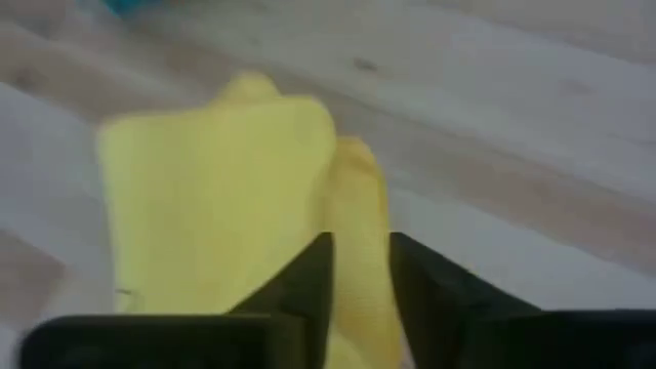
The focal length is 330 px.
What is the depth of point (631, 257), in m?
0.160
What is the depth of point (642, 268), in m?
0.158
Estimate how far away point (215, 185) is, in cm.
16.6
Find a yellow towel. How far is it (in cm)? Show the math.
Location: (236, 177)
Endpoints: (114, 243), (387, 214)
Apparent span = sqrt((387 - 114)^2 + (243 - 214)^2) = 275 px
Physical span ≈ 13.7 cm
Distance from the camera = focal length * physical span / apparent span = 330 * 13.7 / 275 = 16.4 cm
